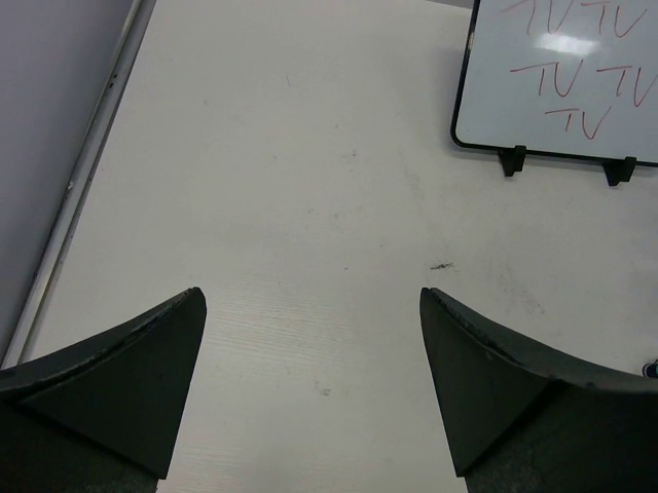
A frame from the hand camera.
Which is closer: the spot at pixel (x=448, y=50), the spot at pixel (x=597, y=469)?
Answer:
The spot at pixel (x=597, y=469)
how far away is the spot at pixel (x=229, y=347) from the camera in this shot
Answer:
Around 40.5 cm
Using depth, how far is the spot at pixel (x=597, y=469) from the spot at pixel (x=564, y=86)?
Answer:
Around 52.6 cm
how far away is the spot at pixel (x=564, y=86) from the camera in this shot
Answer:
Around 46.7 cm
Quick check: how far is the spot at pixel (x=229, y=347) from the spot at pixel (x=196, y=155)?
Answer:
Around 22.5 cm
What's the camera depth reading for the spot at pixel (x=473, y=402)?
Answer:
Around 9.6 cm
